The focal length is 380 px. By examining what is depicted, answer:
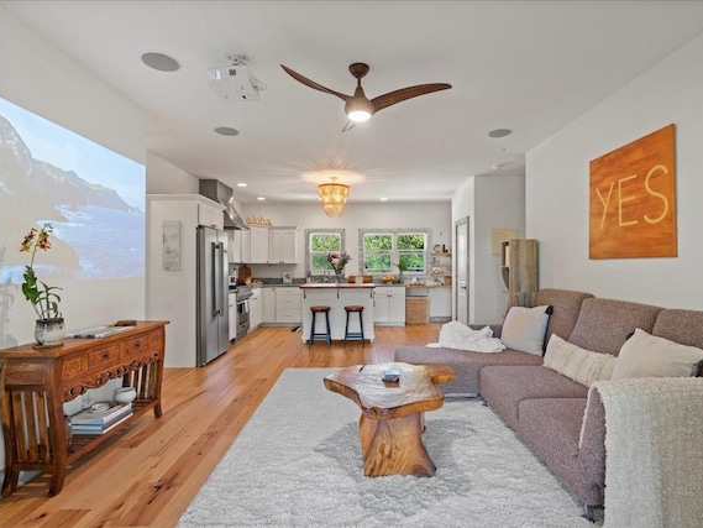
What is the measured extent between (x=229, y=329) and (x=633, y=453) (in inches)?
222

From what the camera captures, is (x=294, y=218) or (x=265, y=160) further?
(x=294, y=218)

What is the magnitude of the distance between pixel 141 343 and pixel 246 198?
5779 millimetres

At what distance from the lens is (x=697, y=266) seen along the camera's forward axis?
7.76 ft

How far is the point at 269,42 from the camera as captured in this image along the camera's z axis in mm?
2577

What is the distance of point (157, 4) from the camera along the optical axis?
2.22 m

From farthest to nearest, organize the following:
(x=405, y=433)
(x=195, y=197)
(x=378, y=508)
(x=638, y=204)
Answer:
(x=195, y=197) → (x=638, y=204) → (x=405, y=433) → (x=378, y=508)

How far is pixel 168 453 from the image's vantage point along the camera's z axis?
2780 mm

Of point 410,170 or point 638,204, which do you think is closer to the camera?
point 638,204

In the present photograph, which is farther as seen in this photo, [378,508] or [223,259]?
[223,259]

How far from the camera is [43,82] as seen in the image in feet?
8.70

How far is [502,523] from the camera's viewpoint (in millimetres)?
1868

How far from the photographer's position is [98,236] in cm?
315

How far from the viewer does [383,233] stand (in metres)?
9.02

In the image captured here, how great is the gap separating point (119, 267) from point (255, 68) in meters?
2.03

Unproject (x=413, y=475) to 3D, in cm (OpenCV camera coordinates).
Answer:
(38, 128, 232)

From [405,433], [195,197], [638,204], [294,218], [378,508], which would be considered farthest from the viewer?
[294,218]

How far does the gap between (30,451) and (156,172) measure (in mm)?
3971

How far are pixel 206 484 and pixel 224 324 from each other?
376 cm

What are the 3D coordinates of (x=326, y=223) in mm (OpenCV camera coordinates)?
(-570, -964, 9091)

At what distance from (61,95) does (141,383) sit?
7.73ft

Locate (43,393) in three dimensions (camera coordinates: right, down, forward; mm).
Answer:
(-1753, 741, 2262)

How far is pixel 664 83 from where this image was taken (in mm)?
2639
